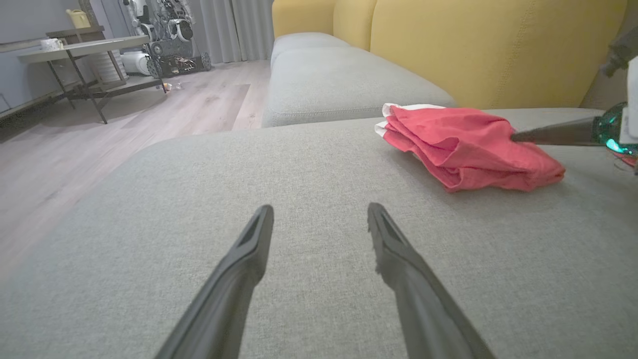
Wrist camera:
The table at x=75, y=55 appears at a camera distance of 134 centimeters.
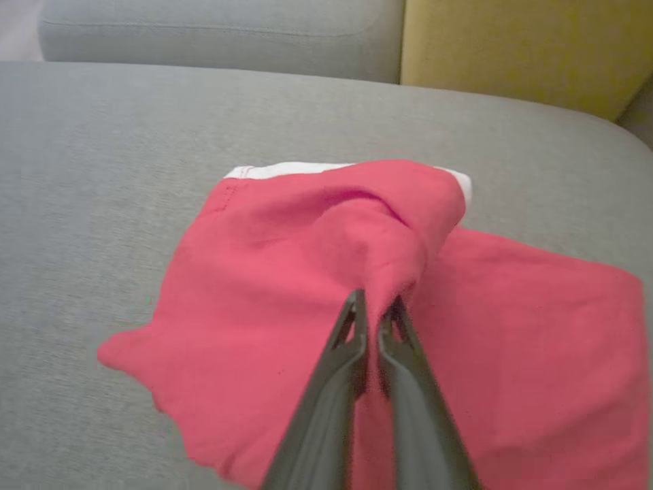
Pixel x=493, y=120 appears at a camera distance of 31 centimeters.
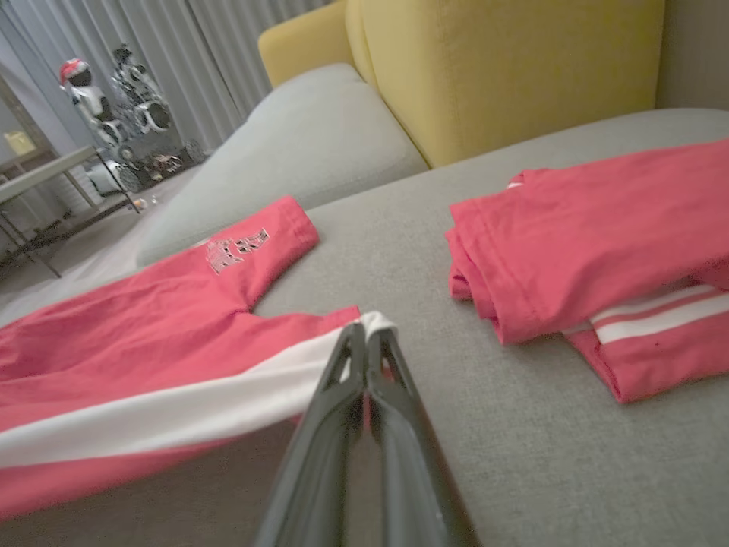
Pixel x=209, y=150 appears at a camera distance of 356 centimeters.
